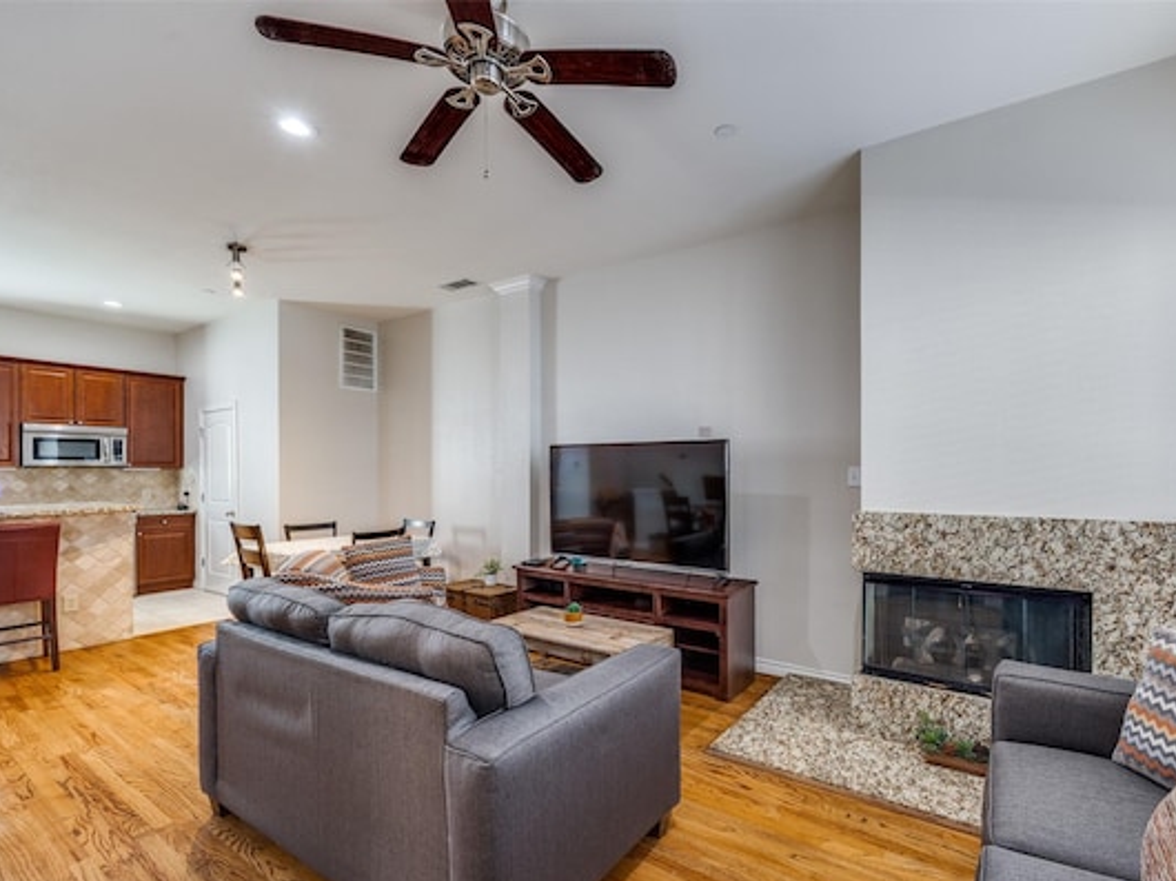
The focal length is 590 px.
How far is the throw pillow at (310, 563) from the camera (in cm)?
335.7
